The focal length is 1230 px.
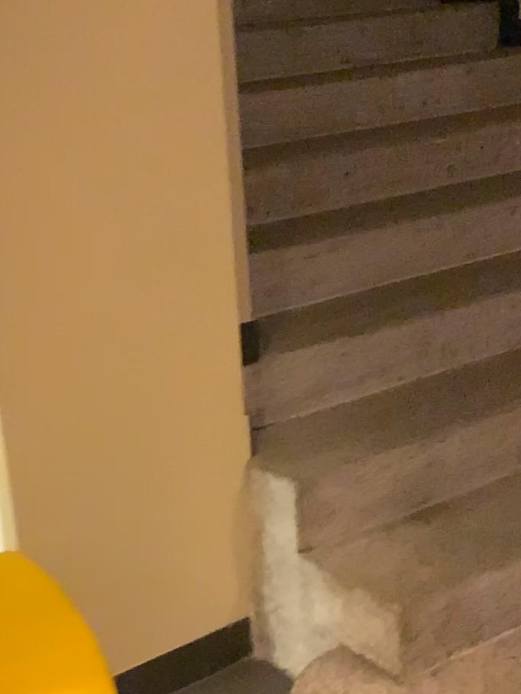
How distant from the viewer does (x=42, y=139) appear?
2.14m

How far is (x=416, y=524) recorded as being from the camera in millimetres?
2540

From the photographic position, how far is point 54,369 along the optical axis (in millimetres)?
2255

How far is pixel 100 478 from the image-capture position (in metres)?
2.36

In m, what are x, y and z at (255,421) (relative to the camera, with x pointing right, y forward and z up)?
(-0.01, 2.67, -0.16)

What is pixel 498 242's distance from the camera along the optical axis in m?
3.46

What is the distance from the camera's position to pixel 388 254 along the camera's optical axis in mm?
3257

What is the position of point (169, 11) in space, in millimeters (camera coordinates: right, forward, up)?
(-166, 2249, 608)

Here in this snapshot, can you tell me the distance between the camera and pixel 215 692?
2.57m

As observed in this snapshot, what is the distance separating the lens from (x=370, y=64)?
4.04 meters

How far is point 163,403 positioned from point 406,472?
1.84ft

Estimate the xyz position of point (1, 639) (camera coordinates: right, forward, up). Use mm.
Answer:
(-383, 1798, -435)

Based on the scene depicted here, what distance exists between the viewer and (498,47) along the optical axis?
432 cm
